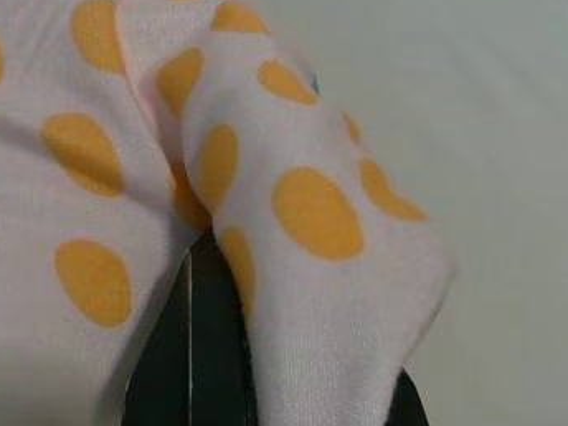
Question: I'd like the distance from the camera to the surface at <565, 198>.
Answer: around 51 cm

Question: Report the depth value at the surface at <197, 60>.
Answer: around 11 cm

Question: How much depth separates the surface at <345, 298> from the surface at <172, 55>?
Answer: around 4 cm

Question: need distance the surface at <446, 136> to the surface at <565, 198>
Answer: around 9 cm

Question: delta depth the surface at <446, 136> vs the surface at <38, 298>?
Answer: around 44 cm

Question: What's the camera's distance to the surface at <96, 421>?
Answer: around 8 cm

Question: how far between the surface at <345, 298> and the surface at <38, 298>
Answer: around 4 cm

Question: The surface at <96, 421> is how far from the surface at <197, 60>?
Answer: around 6 cm

